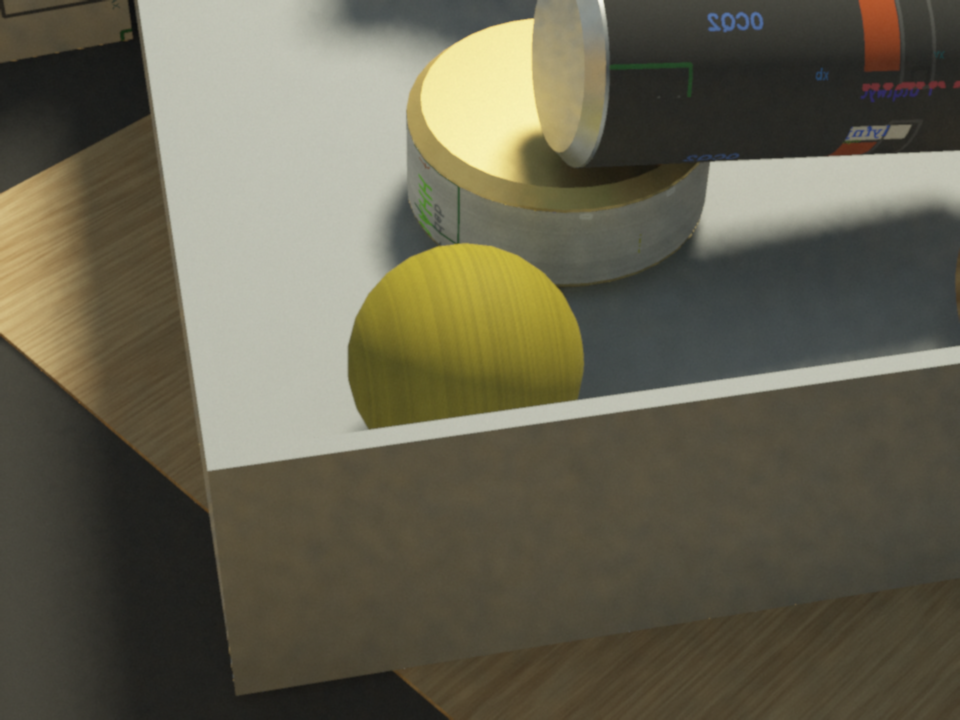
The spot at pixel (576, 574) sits 42.1 cm from the camera.
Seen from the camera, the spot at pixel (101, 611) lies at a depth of 44.4 cm.
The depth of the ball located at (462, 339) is 43.1 cm.
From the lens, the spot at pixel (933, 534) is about 43.9 cm away.
